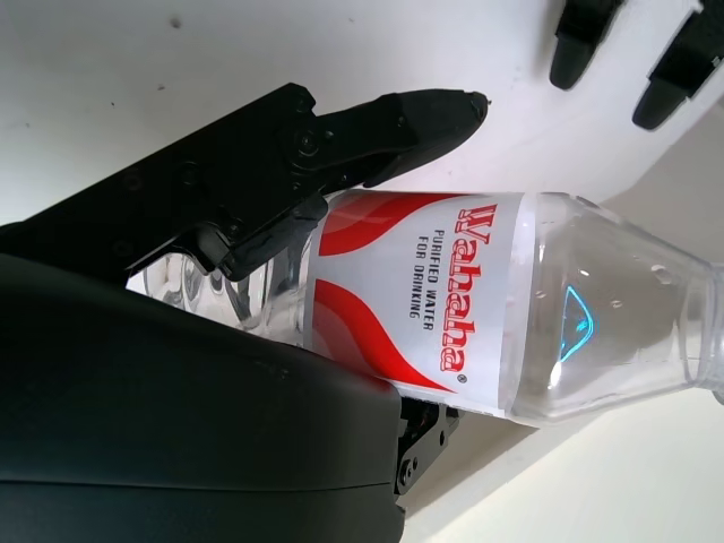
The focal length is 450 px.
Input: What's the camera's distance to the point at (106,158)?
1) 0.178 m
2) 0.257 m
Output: 1)
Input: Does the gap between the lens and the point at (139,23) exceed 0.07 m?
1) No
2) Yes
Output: 2)
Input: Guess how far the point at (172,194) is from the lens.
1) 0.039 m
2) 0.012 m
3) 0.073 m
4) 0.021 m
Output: 3)
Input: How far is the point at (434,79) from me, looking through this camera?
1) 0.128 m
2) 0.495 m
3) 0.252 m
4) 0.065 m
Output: 3)
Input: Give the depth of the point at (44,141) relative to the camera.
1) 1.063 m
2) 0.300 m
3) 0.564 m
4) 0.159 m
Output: 4)
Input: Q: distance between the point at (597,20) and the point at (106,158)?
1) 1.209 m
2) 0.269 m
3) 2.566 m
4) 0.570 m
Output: 2)
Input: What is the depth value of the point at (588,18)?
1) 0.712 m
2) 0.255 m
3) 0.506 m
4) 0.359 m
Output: 2)
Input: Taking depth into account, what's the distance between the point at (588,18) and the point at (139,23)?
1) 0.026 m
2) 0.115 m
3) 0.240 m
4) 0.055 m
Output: 3)
